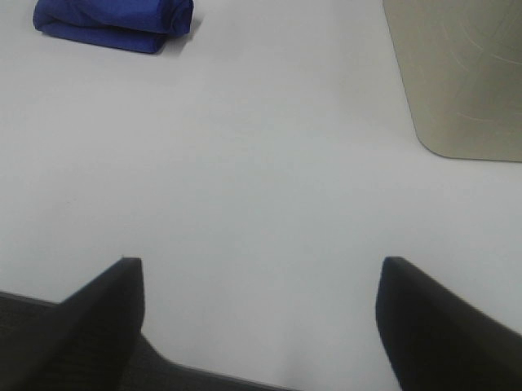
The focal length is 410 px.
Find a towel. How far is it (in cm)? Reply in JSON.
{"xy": [114, 20], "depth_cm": 43.8}
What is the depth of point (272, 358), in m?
0.305
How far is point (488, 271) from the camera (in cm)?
33.5
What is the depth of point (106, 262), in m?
0.347
